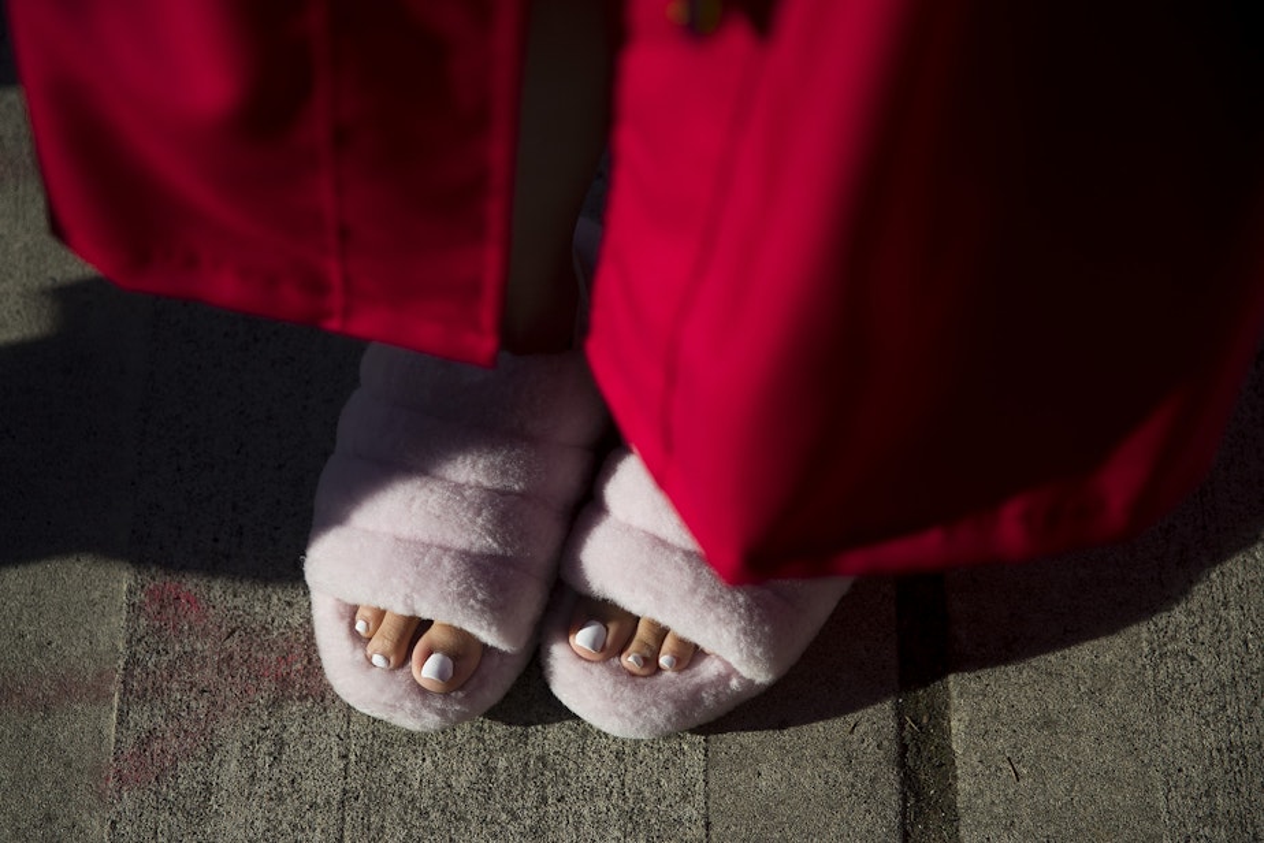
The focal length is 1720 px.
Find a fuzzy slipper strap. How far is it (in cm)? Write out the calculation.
Position in the image: (684, 582)
Endpoints: (583, 516), (805, 647)
Size in the image = √((805 − 583)² + (647 − 516)²) = 258 px
Physical size ≈ 11.5 cm
Distance = focal length × physical size / size in the image = 1720 × 11.5 / 258 = 76.7 cm
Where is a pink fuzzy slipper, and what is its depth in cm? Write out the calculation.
Position in the image: (448, 515)
Endpoints: (374, 715), (508, 356)
Size in the image = √((508 − 374)² + (715 − 356)²) = 383 px
Physical size ≈ 17.4 cm
Distance = focal length × physical size / size in the image = 1720 × 17.4 / 383 = 78.1 cm
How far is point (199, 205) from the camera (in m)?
0.62
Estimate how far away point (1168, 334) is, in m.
0.61
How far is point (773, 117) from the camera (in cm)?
54.8
